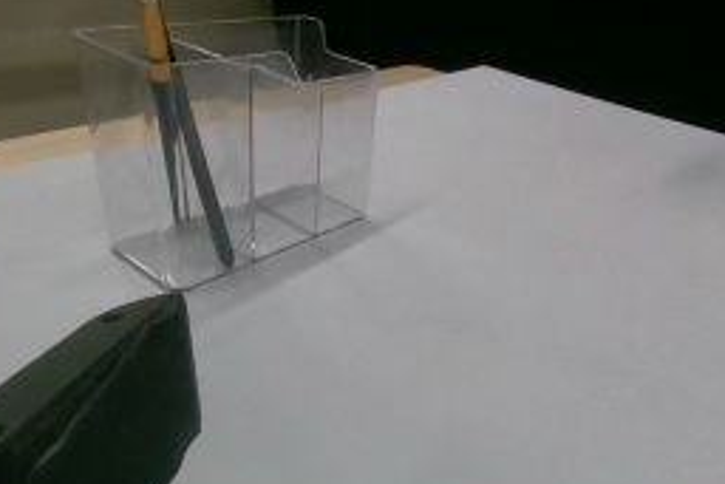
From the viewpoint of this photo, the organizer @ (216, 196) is 26.5 centimeters away.
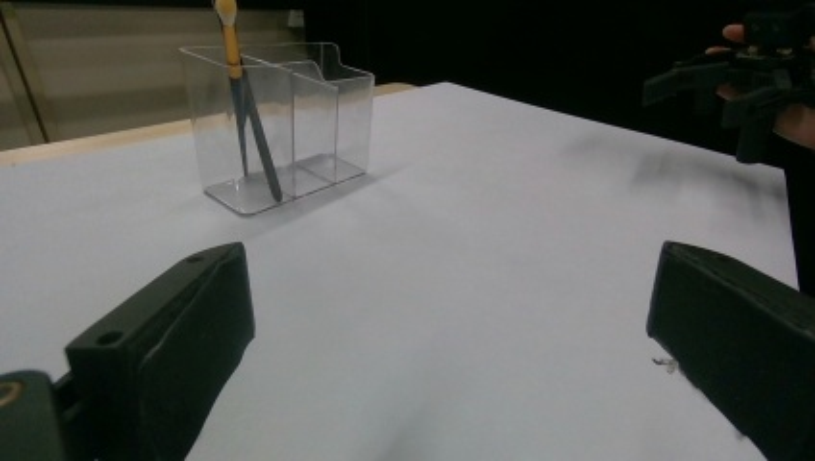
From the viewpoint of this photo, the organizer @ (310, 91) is 28.7 centimeters away.
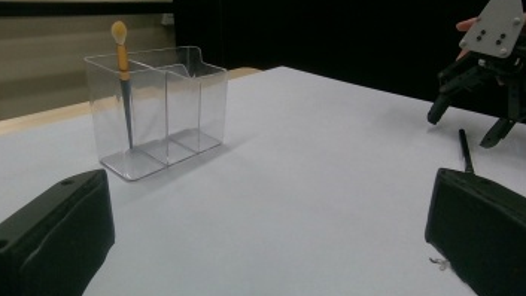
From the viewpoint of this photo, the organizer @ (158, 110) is 28.4 centimeters away.
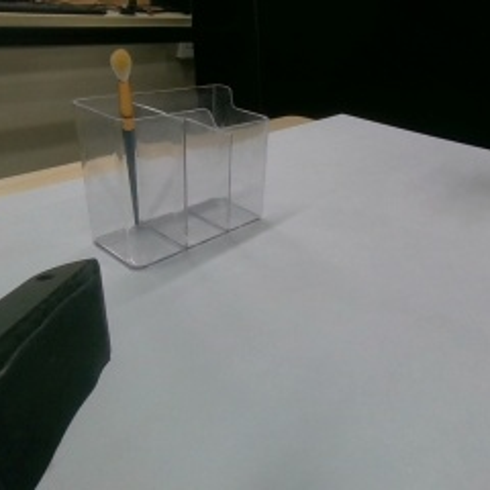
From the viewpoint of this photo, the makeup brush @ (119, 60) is 21.7 centimeters away.
